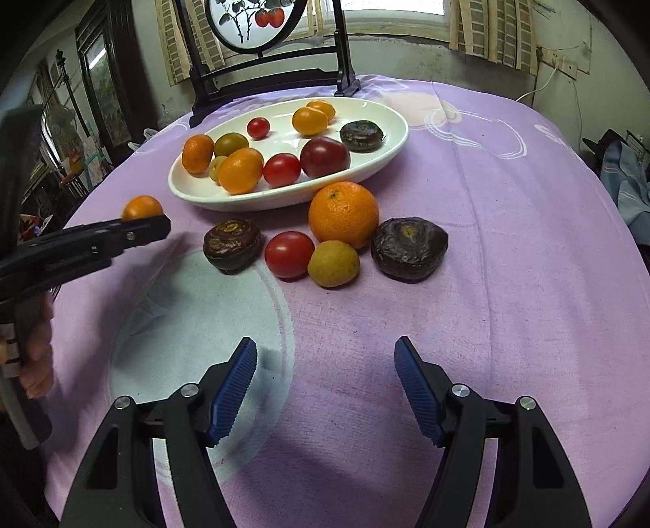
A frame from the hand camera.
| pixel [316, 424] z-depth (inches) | 4.1 |
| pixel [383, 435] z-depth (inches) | 3.8 |
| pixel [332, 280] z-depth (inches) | 5.4 |
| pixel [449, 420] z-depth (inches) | 2.4 |
